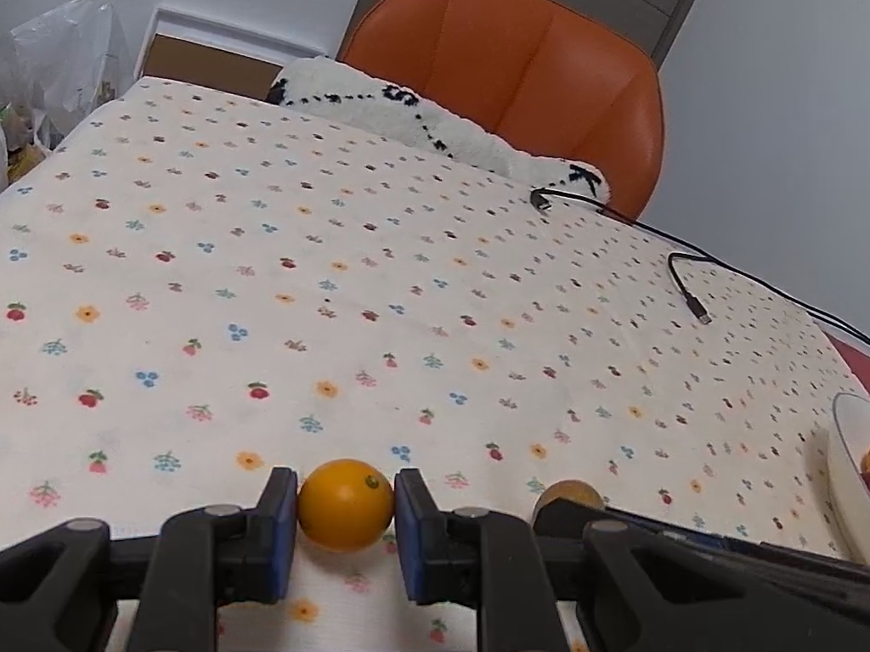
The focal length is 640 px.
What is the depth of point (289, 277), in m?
0.275
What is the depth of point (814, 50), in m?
1.039
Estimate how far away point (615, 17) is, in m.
1.509
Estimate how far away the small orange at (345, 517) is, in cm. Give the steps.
Physical size ≈ 2.2 cm
Endpoints: (345, 459), (345, 551)
Size in pixels = 551 − 459 = 92 px
Distance from the camera = focal length × physical size ÷ size in pixels = 640 × 2.2 ÷ 92 = 15.3 cm
